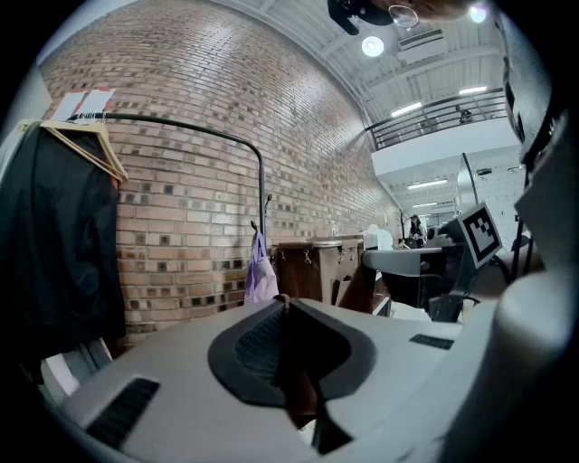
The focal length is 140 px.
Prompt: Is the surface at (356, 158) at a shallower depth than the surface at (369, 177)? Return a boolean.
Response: true

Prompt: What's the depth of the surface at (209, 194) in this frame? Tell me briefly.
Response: It's about 0.648 metres away.

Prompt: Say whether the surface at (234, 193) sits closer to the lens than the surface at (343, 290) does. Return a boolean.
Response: false

